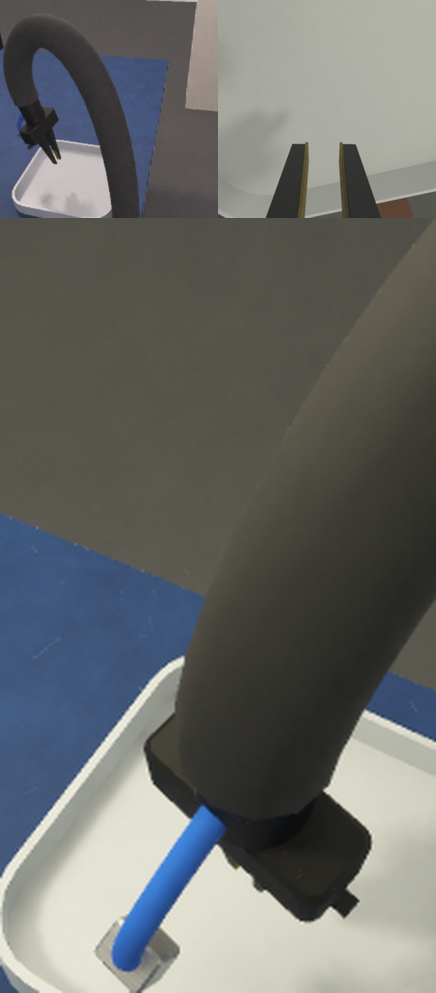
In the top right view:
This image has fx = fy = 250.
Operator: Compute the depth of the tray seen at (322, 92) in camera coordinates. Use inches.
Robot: 7.4in
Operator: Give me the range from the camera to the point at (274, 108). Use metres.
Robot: 0.193m
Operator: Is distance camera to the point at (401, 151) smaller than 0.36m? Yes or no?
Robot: yes
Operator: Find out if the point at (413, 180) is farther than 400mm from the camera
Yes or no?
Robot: no
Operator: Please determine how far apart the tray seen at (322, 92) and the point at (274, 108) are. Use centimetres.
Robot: 4.0cm
